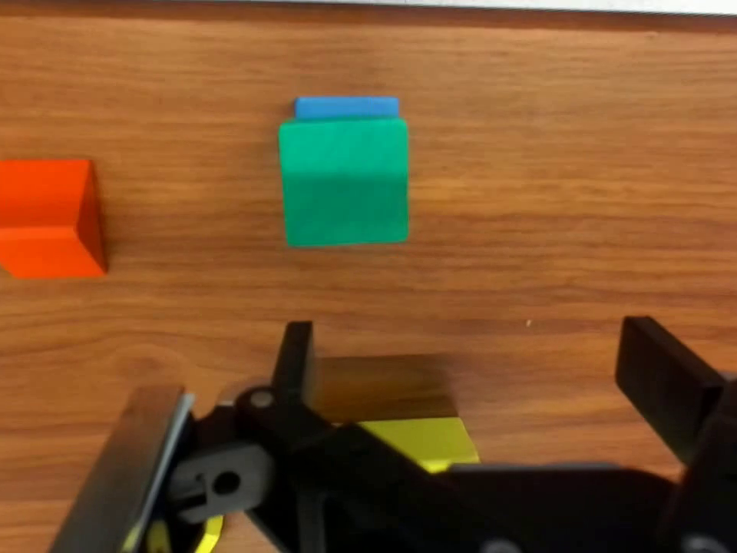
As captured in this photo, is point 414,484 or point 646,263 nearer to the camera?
point 414,484

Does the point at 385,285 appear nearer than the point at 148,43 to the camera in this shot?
No

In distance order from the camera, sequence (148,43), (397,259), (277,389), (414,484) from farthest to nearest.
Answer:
(397,259), (148,43), (277,389), (414,484)

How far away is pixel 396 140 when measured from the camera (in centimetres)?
16.2

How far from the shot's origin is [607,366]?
0.716 feet

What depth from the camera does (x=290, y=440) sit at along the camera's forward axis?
0.097m

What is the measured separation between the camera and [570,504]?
87mm

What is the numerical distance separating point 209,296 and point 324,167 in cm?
6.7

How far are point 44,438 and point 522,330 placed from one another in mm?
181

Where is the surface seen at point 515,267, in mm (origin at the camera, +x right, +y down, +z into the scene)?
(53, -3, 203)

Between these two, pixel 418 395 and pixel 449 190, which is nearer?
pixel 449 190

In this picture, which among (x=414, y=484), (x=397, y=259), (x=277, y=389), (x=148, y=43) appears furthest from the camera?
(x=397, y=259)

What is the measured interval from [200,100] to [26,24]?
53 millimetres

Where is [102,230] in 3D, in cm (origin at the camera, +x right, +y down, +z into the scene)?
(-8.8, -1.5, 18.8)

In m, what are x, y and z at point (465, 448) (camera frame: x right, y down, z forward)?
(0.035, 0.062, 0.202)

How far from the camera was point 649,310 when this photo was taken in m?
0.213

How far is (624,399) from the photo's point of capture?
0.224 m

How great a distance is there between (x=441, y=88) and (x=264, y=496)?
0.439 feet

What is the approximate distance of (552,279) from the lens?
0.675 feet

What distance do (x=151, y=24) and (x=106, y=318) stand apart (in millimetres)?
98

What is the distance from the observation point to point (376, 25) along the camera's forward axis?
176 millimetres

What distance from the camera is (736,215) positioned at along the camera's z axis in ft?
0.670

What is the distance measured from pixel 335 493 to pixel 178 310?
0.430ft
